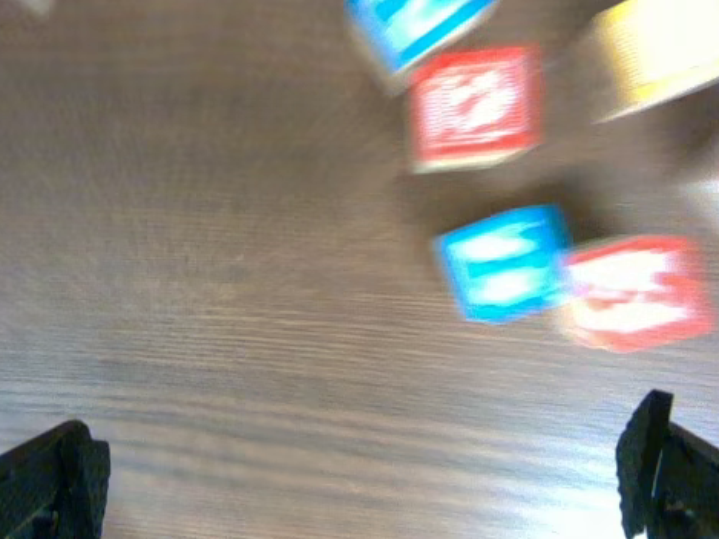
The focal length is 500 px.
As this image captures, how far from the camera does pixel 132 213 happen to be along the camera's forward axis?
204 millimetres

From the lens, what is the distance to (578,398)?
0.646ft

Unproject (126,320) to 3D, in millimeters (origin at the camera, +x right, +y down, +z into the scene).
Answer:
(-99, 22, 207)

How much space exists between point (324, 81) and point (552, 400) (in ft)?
0.506

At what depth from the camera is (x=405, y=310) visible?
7.84 inches

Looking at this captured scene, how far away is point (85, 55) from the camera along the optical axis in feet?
0.659

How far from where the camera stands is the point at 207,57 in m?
0.198

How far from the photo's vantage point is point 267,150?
0.199 meters

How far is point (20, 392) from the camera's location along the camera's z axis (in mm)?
213

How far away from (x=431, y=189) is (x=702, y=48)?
0.311 feet

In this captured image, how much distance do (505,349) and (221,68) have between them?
0.523ft

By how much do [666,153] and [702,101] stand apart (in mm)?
22

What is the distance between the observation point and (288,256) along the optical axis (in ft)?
0.659

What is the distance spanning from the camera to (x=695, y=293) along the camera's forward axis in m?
0.191

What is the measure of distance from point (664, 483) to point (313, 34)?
7.19 inches

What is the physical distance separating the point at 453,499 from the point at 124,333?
154 mm

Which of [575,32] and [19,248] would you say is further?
[19,248]

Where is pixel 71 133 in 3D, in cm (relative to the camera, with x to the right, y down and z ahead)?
(-12.1, -5.7, 20.3)

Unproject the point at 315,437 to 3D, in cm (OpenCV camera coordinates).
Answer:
(-1.9, 7.0, 20.5)
